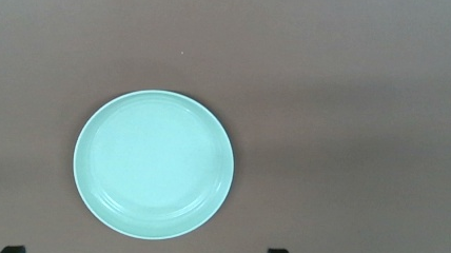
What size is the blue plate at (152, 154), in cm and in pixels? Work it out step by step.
True span ~ 19.7 cm
Opposite edges: (74, 164), (233, 164)
Apparent span = 233 - 74 = 159 px
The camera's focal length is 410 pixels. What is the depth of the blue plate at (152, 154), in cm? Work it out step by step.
Depth = focal length * true span / apparent span = 410 * 19.7 / 159 = 50.8 cm
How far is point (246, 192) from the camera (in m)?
0.540
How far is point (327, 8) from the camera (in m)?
0.483
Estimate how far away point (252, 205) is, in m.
0.545
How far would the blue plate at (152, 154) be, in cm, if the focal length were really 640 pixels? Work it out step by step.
Depth = focal length * true span / apparent span = 640 * 19.7 / 159 = 79.3 cm
